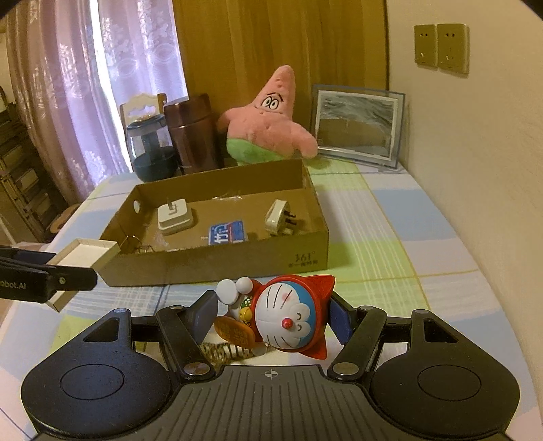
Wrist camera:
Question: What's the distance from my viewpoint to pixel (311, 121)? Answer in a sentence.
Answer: The photo places pixel (311, 121) at a depth of 0.559 m.

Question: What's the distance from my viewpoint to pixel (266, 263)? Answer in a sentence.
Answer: The photo places pixel (266, 263) at a depth of 0.309 m.

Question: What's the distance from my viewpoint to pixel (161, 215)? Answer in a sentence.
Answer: The photo places pixel (161, 215) at a depth of 0.418 m.

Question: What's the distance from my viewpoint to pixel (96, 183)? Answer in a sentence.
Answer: The photo places pixel (96, 183) at a depth of 1.574 m.

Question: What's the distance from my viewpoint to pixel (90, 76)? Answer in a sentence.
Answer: The photo places pixel (90, 76) at a depth of 1.061 m.

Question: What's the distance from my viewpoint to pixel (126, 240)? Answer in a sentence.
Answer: The photo places pixel (126, 240) at a depth of 0.397 m.

